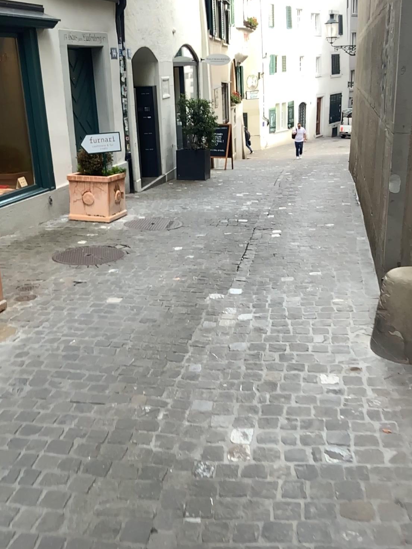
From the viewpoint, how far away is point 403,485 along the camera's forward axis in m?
2.26

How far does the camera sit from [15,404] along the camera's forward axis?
9.55 ft

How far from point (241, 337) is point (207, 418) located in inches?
37.3

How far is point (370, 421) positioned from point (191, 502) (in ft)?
3.04

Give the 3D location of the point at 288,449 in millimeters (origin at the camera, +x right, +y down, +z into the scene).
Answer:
(345, 728, 2528)

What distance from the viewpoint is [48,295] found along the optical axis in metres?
4.42

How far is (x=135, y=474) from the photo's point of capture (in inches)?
94.3

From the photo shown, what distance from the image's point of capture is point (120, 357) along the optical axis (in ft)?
11.3

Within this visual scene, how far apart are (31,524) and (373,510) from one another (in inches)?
47.0

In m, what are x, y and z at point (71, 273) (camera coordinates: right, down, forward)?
(-1.13, -0.01, 4.96)

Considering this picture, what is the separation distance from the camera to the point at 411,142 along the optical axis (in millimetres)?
3579

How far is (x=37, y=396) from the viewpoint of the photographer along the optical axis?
2.99 metres

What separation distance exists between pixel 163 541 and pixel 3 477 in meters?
0.73

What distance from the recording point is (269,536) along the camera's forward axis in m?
2.06

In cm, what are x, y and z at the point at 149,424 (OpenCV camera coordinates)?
(-26, 68, 275)

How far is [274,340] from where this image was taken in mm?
3606

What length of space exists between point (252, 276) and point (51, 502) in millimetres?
2901
